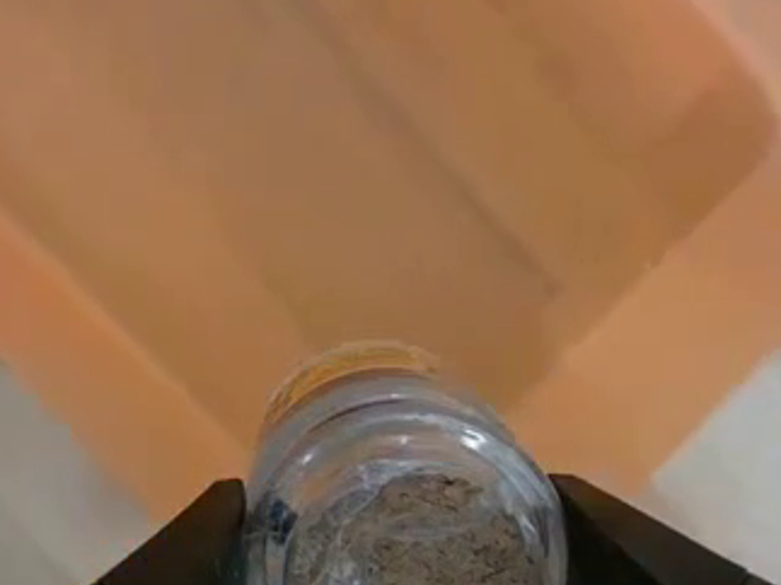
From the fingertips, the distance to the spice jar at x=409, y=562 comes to 2.1 centimetres.
